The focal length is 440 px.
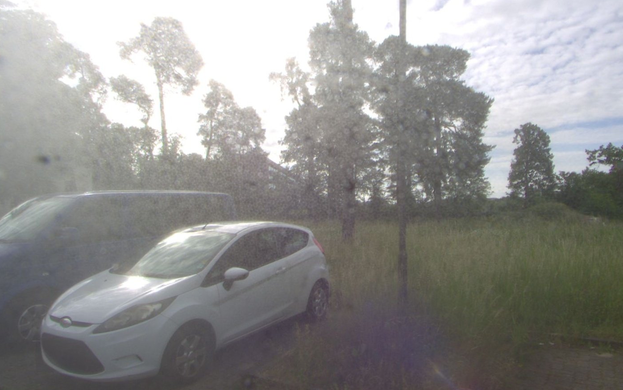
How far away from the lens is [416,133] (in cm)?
5158

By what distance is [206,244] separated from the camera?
6230 millimetres

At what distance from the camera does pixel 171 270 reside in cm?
468

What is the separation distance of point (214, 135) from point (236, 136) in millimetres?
3389

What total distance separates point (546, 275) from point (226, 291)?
4654 mm

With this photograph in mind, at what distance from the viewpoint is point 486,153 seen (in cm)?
4550

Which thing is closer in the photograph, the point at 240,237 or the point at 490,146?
the point at 240,237

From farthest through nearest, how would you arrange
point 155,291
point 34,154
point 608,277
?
point 34,154 → point 608,277 → point 155,291

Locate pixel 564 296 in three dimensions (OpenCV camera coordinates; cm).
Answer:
(358, 138, 613)

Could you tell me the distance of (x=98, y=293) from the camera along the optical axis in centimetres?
421

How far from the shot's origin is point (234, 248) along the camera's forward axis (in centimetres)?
494

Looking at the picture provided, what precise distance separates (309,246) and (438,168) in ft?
140

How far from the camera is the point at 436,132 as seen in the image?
55335mm

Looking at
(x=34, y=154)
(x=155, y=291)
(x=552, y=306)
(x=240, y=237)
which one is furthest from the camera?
(x=34, y=154)

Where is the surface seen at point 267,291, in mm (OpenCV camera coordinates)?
(-520, 1104, 5147)

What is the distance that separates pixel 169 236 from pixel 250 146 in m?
63.3

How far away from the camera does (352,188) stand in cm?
1739

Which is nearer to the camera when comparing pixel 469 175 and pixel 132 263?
pixel 132 263

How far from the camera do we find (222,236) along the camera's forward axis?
211 inches

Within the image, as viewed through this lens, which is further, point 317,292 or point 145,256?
point 317,292

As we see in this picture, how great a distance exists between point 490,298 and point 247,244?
2873 millimetres

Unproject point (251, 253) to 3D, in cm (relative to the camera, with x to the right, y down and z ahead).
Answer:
(-80, 75, 577)

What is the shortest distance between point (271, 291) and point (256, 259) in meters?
0.61
